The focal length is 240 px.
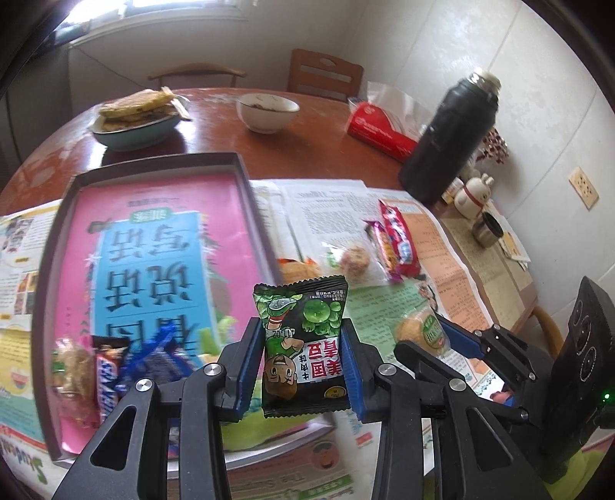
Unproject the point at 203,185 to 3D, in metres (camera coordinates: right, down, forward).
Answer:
(-0.117, -0.092, 0.252)

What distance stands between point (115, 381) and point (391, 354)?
23.8 centimetres

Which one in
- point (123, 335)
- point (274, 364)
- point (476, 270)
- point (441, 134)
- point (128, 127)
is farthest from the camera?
point (476, 270)

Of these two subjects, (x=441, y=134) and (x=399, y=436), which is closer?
(x=399, y=436)

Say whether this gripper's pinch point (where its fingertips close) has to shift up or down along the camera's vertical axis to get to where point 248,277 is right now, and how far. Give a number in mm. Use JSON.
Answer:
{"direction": "up", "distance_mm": 22}

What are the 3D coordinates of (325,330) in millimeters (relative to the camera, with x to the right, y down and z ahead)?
(11, 32, 110)

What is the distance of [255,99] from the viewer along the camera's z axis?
38.4 cm

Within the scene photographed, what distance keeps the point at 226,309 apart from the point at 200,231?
0.086 m

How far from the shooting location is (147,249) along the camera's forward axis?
0.190 m

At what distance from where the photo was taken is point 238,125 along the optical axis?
39.0 cm

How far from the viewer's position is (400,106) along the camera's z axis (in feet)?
1.375

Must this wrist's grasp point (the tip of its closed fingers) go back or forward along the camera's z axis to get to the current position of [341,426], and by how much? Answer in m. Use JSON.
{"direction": "forward", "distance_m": 0.032}

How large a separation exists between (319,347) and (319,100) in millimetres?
761

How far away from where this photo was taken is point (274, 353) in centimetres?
10.9

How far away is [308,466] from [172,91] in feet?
2.614

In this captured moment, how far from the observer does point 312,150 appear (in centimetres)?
39.4

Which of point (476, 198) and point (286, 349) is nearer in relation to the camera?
point (286, 349)

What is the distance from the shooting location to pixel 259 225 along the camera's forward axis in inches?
8.53

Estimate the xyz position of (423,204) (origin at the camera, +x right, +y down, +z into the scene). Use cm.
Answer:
(23.3, -11.4, 40.6)

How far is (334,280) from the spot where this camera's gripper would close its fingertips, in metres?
0.031

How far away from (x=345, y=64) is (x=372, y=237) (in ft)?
3.848

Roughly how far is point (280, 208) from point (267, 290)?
0.594ft

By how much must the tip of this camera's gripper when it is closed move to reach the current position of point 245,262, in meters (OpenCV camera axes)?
(-0.052, -0.035, 0.084)

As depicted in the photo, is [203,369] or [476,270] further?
[476,270]

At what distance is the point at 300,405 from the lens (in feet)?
0.337

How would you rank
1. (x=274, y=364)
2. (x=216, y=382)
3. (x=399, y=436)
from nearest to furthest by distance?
(x=399, y=436) → (x=216, y=382) → (x=274, y=364)

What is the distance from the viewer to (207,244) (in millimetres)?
213
